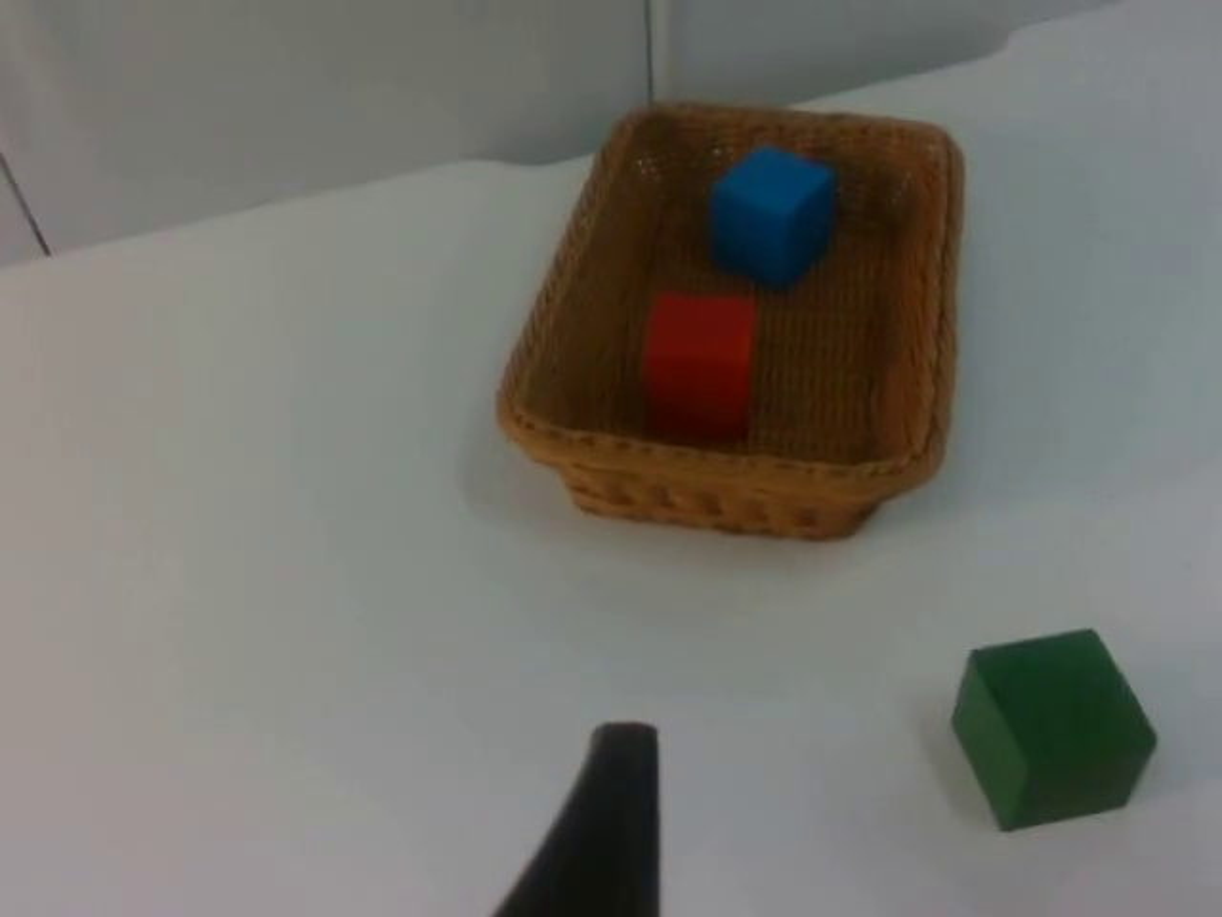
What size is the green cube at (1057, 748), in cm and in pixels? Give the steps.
Physical size ≈ 6.5 cm
Edges: (1035, 638), (1071, 816)
Apparent size = √((1071 - 1035)² + (816 - 638)²) = 182 px
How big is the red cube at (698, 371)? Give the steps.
Physical size ≈ 6.7 cm
Edges: (696, 438), (701, 297)
Apparent size = √((701 - 696)² + (438 - 297)²) = 141 px
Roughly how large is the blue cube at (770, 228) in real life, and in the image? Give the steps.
Physical size ≈ 7.4 cm
Edges: (765, 284), (778, 149)
Apparent size = √((778 - 765)² + (284 - 149)²) = 136 px
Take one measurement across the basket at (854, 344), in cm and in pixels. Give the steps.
Physical size ≈ 19.6 cm
Edges: (536, 300), (954, 338)
Apparent size = √((954 - 536)² + (338 - 300)²) = 420 px
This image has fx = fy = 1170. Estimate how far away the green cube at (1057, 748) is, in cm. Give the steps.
Depth = focal length × physical size / apparent size = 1170 × 6.5 / 182 = 41.8 cm
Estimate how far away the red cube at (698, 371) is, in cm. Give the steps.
Depth = focal length × physical size / apparent size = 1170 × 6.7 / 141 = 55.6 cm
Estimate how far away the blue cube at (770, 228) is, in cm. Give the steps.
Depth = focal length × physical size / apparent size = 1170 × 7.4 / 136 = 63.7 cm
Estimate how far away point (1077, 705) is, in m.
0.418
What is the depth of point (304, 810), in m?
0.458
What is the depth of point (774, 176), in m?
0.632
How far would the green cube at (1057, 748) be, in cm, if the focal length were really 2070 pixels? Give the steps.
Depth = focal length × physical size / apparent size = 2070 × 6.5 / 182 = 73.9 cm
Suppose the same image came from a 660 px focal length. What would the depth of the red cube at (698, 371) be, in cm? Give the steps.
Depth = focal length × physical size / apparent size = 660 × 6.7 / 141 = 31.4 cm
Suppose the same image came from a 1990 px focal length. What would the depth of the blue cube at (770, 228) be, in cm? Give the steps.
Depth = focal length × physical size / apparent size = 1990 × 7.4 / 136 = 108.3 cm
